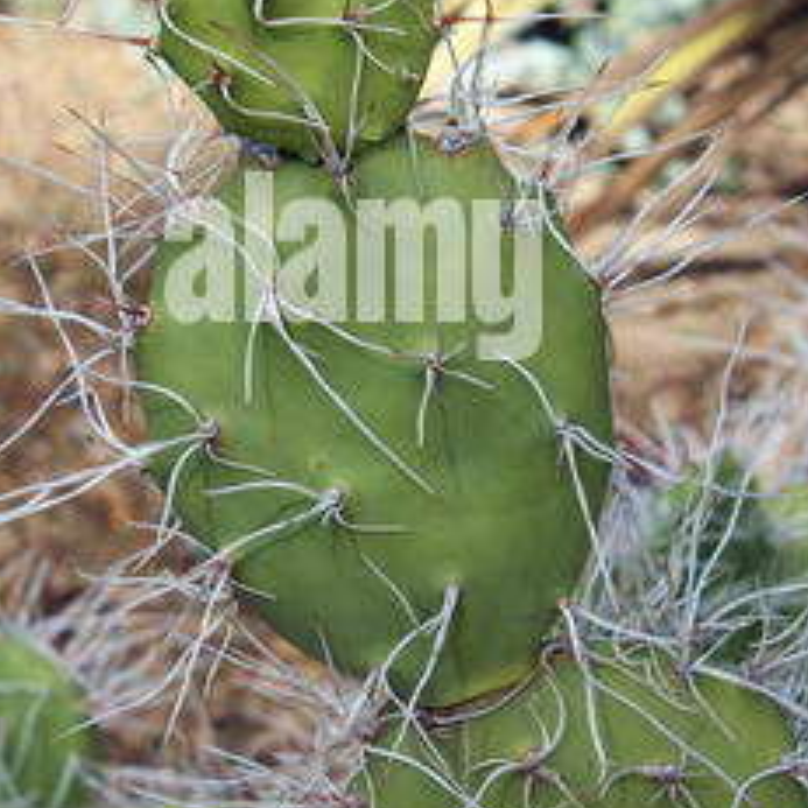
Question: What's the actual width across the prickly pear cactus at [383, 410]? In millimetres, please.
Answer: Best guess: 100 mm.

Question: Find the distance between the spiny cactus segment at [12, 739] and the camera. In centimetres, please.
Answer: Looks like 87.8 cm.

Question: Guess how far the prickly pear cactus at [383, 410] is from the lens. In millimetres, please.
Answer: About 623 mm.

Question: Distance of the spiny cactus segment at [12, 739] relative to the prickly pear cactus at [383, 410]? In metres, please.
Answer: About 0.299 m apart.

